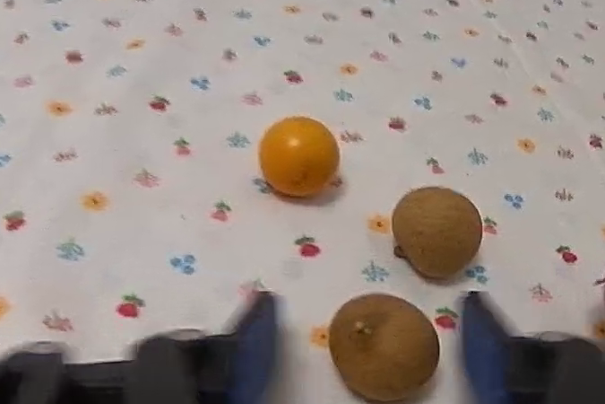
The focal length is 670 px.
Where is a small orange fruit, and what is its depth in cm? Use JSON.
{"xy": [298, 153], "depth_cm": 20.1}
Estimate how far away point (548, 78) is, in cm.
30.9
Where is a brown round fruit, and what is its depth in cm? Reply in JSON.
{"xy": [383, 344], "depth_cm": 15.4}
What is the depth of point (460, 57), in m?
0.30
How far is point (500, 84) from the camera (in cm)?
29.3
